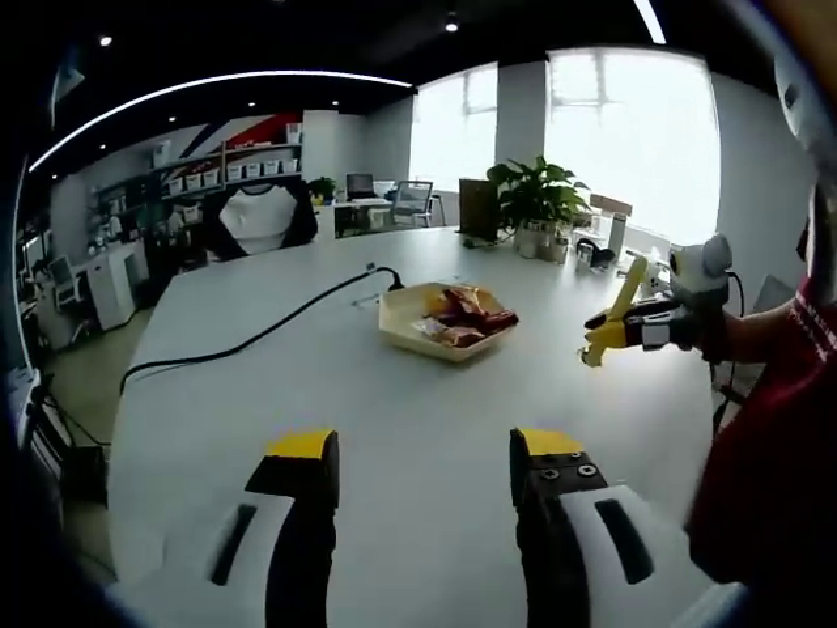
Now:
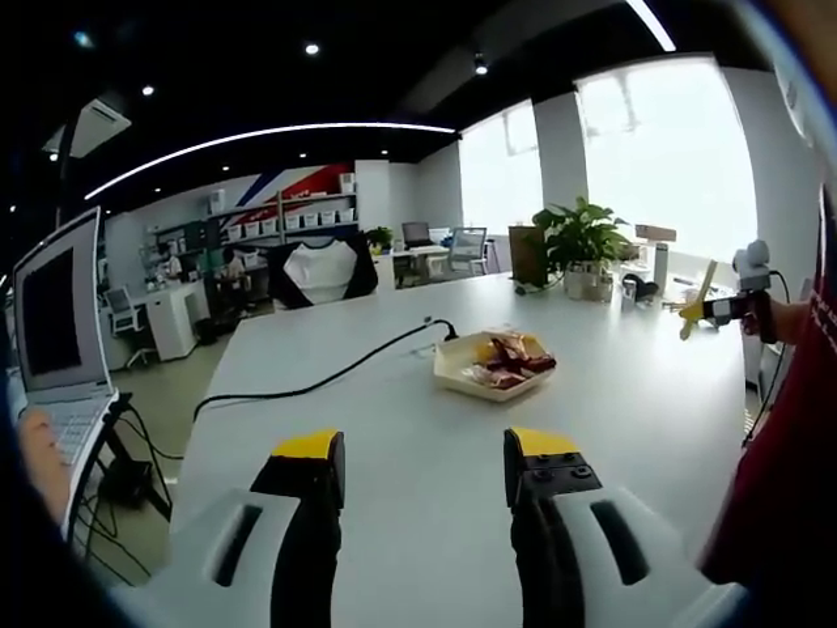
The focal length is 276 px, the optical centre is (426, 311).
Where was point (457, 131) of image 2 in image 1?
[414, 86]
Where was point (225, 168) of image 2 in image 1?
[171, 118]
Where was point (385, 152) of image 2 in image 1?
[335, 103]
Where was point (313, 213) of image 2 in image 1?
[255, 163]
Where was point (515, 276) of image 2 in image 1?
[463, 230]
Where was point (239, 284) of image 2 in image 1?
[177, 239]
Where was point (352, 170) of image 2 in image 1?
[299, 120]
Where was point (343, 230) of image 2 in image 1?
[285, 180]
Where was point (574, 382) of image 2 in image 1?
[535, 341]
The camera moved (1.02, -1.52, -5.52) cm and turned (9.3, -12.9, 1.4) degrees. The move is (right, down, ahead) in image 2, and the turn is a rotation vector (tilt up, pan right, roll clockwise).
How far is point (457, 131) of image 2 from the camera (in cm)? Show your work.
Same point in image 1: (414, 86)
Lens distortion: too large to triangulate
Estimated depth ≈ 357.1 cm
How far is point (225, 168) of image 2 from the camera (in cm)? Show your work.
Same point in image 1: (171, 118)
Lens distortion: too large to triangulate
Estimated depth ≈ 324.6 cm
